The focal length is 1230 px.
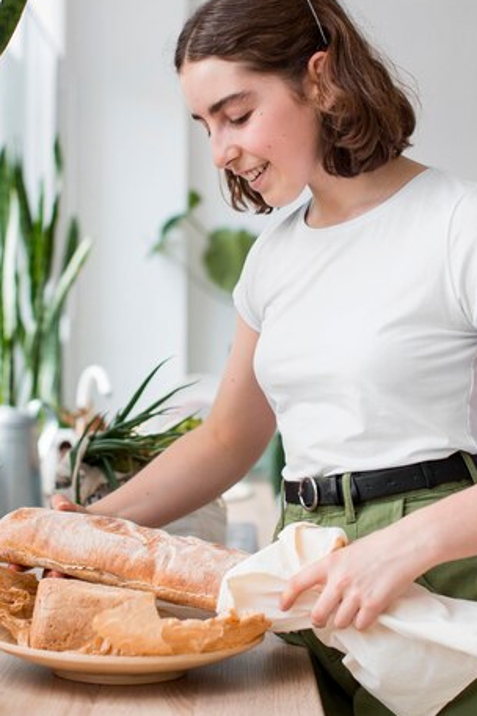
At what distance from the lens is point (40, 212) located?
3489 mm

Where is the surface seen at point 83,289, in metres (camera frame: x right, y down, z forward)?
(-0.57, -0.26, 4.54)

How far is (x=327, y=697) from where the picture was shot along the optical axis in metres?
1.37

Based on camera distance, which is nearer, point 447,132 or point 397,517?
point 397,517

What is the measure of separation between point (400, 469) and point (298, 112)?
43 cm

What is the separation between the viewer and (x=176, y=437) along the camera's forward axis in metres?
2.02

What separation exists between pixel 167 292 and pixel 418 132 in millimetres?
1171

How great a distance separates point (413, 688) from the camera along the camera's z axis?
1165 mm

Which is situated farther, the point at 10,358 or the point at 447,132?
the point at 447,132

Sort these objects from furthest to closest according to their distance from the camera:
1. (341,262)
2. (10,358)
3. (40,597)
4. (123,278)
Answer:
1. (123,278)
2. (10,358)
3. (341,262)
4. (40,597)

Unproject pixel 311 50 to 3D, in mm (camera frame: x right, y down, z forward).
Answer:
(86, -361, 1433)

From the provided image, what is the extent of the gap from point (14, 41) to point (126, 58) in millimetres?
871

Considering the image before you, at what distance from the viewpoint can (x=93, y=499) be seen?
1860 mm

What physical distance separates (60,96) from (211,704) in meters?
3.58

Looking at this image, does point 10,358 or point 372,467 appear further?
point 10,358

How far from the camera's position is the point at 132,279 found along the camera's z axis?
4567 mm

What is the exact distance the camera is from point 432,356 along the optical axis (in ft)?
4.38

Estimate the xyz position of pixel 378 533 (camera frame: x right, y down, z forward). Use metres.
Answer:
(0.13, 0.16, 1.12)

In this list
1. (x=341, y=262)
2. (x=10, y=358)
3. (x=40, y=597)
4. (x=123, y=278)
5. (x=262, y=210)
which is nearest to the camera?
(x=40, y=597)

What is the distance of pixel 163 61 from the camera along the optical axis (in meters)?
4.48

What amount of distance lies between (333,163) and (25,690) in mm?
679

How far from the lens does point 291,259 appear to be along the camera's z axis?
1.49 meters

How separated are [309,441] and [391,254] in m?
0.23
